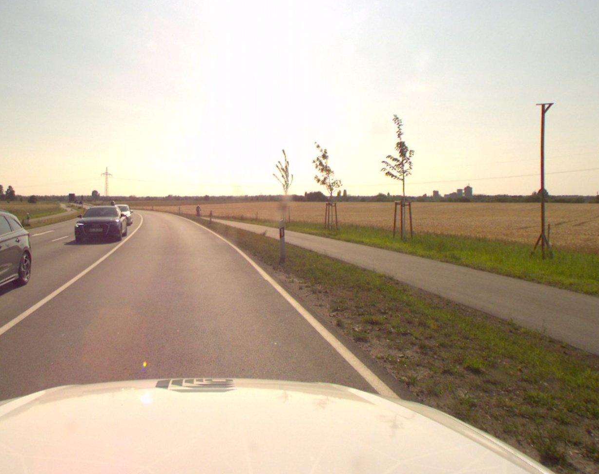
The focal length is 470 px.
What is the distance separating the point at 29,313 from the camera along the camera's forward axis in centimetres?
597

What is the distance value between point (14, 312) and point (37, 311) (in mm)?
314

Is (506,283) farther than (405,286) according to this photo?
Yes

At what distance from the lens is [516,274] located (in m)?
12.5

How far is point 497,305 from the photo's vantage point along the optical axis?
8.51 m

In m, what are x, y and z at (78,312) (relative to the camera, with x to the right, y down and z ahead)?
(-3.14, 1.08, 6.27)

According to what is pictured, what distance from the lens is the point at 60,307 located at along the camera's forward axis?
6438 millimetres

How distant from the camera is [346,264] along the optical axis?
13.0 meters

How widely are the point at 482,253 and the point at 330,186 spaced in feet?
56.8

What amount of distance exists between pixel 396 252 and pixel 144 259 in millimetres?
8790

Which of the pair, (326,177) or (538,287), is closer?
(538,287)

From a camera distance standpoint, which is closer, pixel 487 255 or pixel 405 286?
pixel 405 286

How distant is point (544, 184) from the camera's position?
51.0 ft

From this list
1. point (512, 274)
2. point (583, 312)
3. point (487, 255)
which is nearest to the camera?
point (583, 312)

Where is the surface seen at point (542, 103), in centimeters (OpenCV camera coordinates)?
(662, -384, 1532)

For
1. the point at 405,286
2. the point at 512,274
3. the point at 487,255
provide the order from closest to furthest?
the point at 405,286
the point at 512,274
the point at 487,255

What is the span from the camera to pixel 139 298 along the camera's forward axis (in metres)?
7.24

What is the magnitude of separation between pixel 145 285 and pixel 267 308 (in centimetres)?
283

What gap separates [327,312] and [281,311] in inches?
25.3

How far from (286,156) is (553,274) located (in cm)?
3076

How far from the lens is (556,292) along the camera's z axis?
1030cm

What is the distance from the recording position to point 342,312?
6782 mm

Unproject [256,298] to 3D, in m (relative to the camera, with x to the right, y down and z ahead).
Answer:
(-0.76, 0.94, 7.59)
